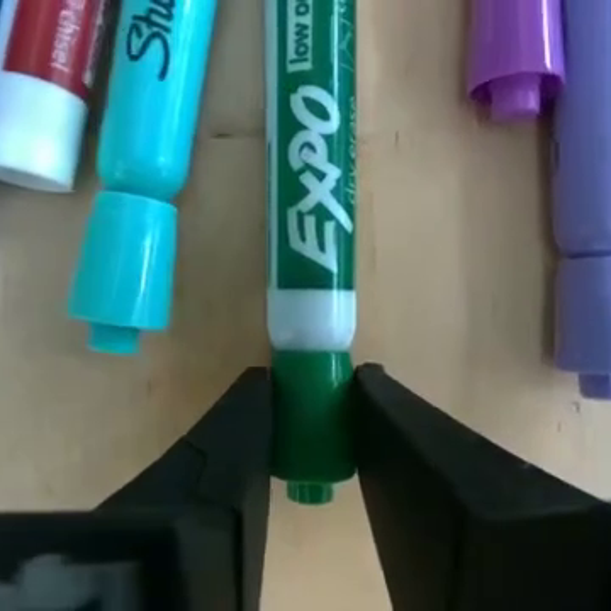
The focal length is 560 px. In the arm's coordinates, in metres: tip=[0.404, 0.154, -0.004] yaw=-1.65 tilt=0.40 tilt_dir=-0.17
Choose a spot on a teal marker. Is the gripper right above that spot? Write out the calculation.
Teal marker: pixel (138, 162)
Going straight down, the gripper lands at: (323, 400)
Gap right in the image ≈ -0.035 m
Gap up in the image ≈ 0.043 m
Image right, in the arm's axes = (cos(yaw), sin(yaw)) = (cos(-1.65), sin(-1.65)) = (-0.079, -0.997)
Image up, in the arm's axes = (-sin(yaw), cos(yaw)) = (0.997, -0.079)
Move = gap right * image right + gap up * image up = -0.035 * (-0.079, -0.997) + 0.043 * (0.997, -0.079) = (0.046, 0.031) m
Target = tip + move = (0.404, 0.154) + (0.046, 0.031) = (0.450, 0.185) m
Length of the move = sqrt(0.046^2 + 0.031^2) = 0.055 m
Lined up (within 0.02 m)? 0.055 >= 0.02, so no
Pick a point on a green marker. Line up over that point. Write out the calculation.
Green marker: pixel (309, 255)
Going straight down, the gripper lands at: (323, 400)
Gap right in the image ≈ -0.004 m
Gap up in the image ≈ 0.027 m
Image right, in the arm's axes = (cos(yaw), sin(yaw)) = (cos(-1.65), sin(-1.65)) = (-0.079, -0.997)
Image up, in the arm's axes = (-sin(yaw), cos(yaw)) = (0.997, -0.079)
Move = gap right * image right + gap up * image up = -0.004 * (-0.079, -0.997) + 0.027 * (0.997, -0.079) = (0.027, 0.002) m
Target = tip + move = (0.404, 0.154) + (0.027, 0.002) = (0.431, 0.156) m
Length of the move = sqrt(0.027^2 + 0.002^2) = 0.027 m
Already lined up (within 0.02 m)? 0.027 >= 0.02, so no
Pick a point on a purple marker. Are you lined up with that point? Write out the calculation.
Purple marker: pixel (603, 189)
Going straight down, the gripper lands at: (323, 400)
Gap right in the image ≈ 0.052 m
Gap up in the image ≈ 0.040 m
Image right, in the arm's axes = (cos(yaw), sin(yaw)) = (cos(-1.65), sin(-1.65)) = (-0.079, -0.997)
Image up, in the arm's axes = (-sin(yaw), cos(yaw)) = (0.997, -0.079)
Move = gap right * image right + gap up * image up = 0.052 * (-0.079, -0.997) + 0.040 * (0.997, -0.079) = (0.036, -0.055) m
Target = tip + move = (0.404, 0.154) + (0.036, -0.055) = (0.440, 0.099) m
Length of the move = sqrt(0.036^2 + (-0.055)^2) = 0.066 m
Lined up (within 0.02 m)? 0.066 >= 0.02, so no
